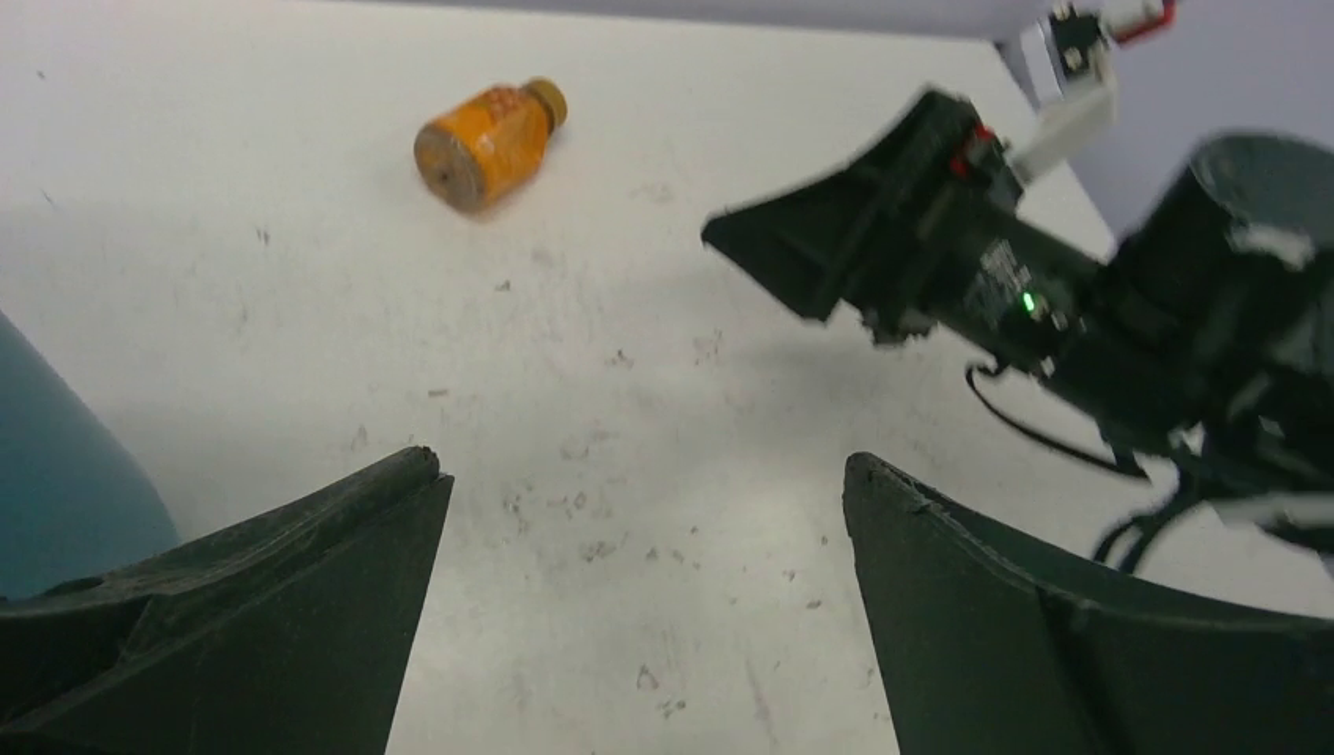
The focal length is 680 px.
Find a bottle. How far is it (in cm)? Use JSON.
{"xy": [479, 150], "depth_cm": 44.3}
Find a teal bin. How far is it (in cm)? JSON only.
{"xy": [85, 522], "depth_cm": 21.2}
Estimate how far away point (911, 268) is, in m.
0.28
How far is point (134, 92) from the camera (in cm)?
45.3
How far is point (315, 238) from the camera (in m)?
0.45
